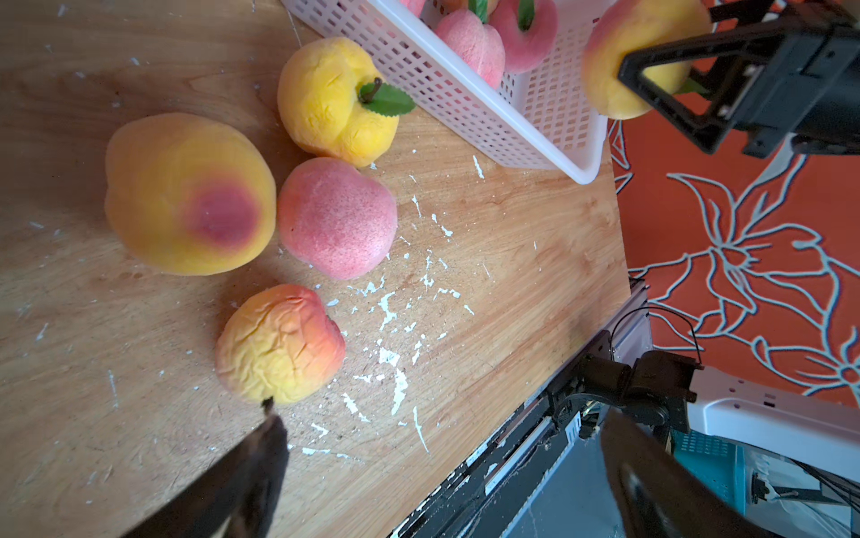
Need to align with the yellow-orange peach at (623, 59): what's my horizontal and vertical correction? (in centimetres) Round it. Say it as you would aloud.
Thirteen centimetres to the right / eleven centimetres up.

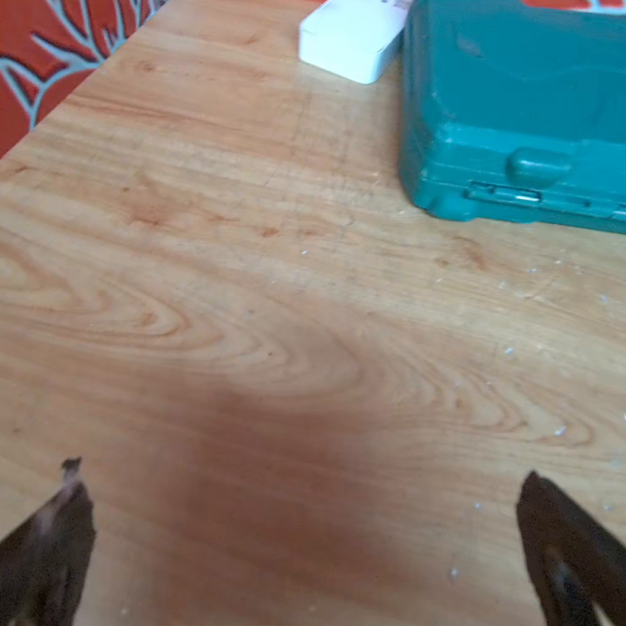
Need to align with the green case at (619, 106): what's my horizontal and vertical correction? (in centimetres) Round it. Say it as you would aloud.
Seventeen centimetres to the right / six centimetres up.

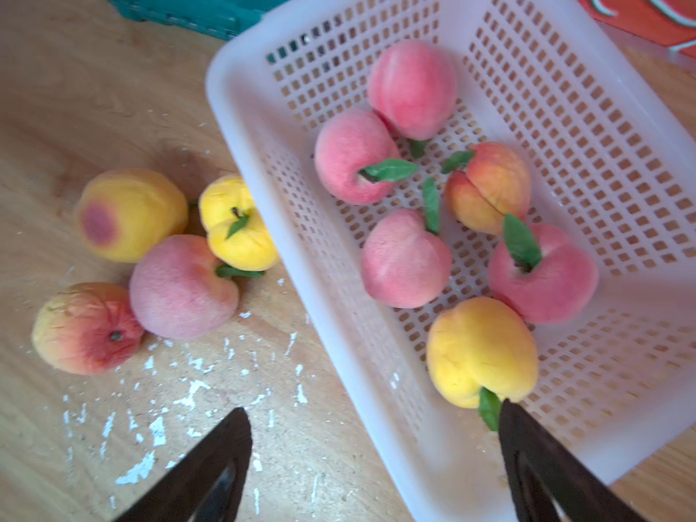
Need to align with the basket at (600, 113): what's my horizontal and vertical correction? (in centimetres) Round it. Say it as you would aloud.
Seventeen centimetres to the right / eight centimetres up.

